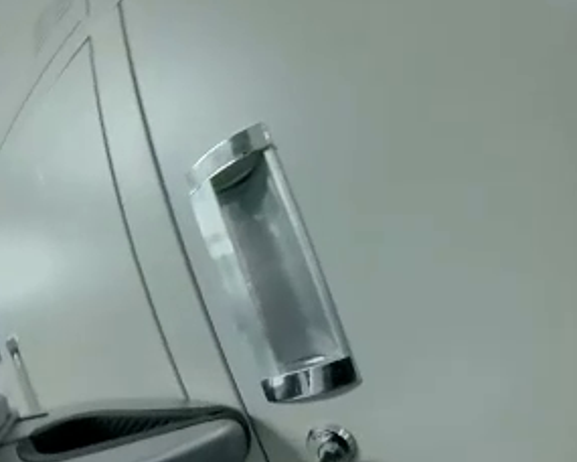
Give me the depth of point x=393, y=424.
Answer:
3.6 inches
In terms of depth, which comes first from the camera: point x=537, y=319 or point x=274, y=436?
Answer:
point x=537, y=319
Give the depth of point x=395, y=266 relative to the camera.
Answer:
3.8 inches
What's the spatial distance between point x=537, y=319 and point x=393, y=424?
Answer:
2.4 inches
